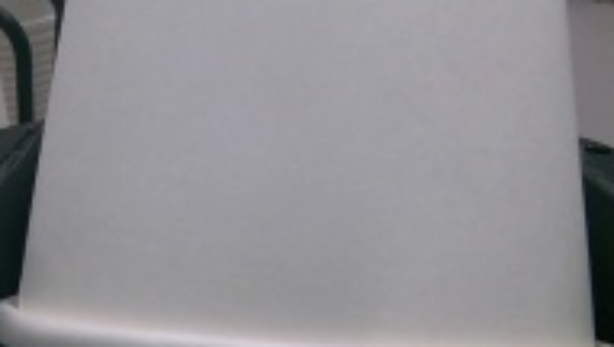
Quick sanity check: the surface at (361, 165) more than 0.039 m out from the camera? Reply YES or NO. YES
